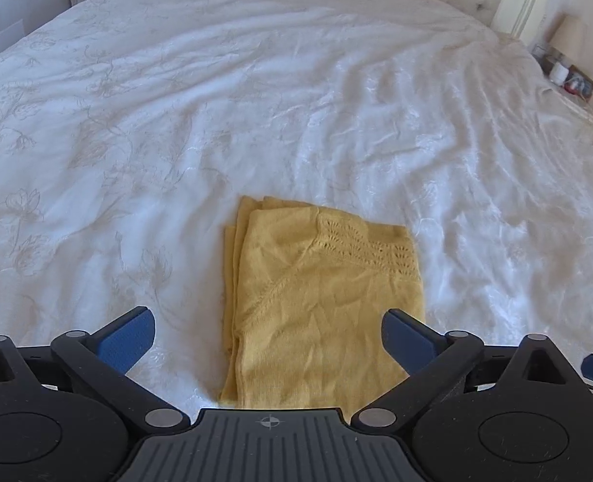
Does the point at (334, 232) sit beyond the 20cm mark from the camera? Reply YES or NO. Answer: YES
Does the point at (235, 360) sit beyond the 63cm mark from the camera? Reply YES or NO. Answer: NO
Does the point at (450, 299) sit beyond the 25cm mark from the camera? Reply YES or NO. Answer: YES
Does the point at (41, 291) sit beyond the 14cm mark from the camera? Reply YES or NO. Answer: YES
Does the point at (166, 461) sit beyond the 2cm mark from the camera? Reply YES or NO. Answer: YES
Does the point at (24, 321) sit beyond the 20cm mark from the camera? Reply YES or NO. Answer: YES
Estimate how far from the lens the point at (241, 345) is. Answer: 30.0cm
